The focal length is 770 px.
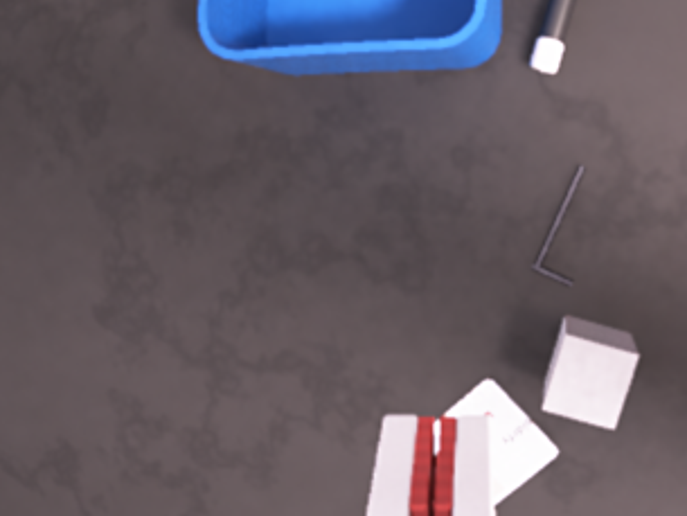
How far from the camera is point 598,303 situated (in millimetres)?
358

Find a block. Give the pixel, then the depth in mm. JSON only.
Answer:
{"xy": [589, 372], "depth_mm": 323}

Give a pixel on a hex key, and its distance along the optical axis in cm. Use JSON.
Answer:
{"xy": [552, 230], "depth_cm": 35.7}

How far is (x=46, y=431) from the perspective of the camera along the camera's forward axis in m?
0.46

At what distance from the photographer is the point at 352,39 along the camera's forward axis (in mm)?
372

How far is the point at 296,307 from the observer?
402 millimetres

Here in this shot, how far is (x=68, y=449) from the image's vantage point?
461 mm
